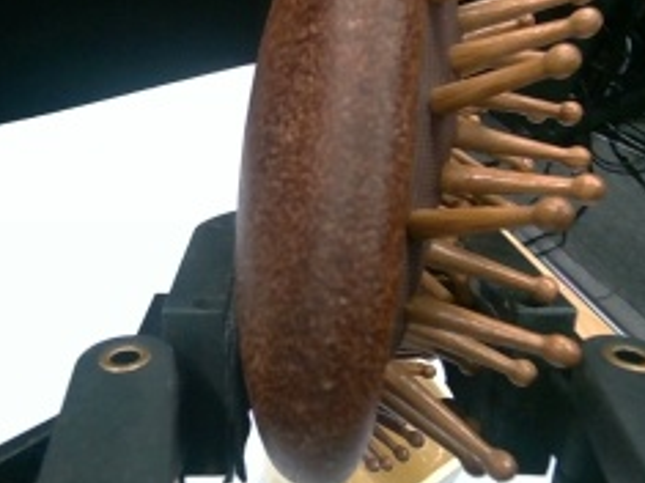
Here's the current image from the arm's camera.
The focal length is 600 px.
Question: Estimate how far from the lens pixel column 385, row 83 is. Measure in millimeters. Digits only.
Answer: 57

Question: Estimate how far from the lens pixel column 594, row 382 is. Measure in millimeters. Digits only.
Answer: 66

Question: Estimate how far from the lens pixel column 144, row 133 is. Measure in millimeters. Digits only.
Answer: 566

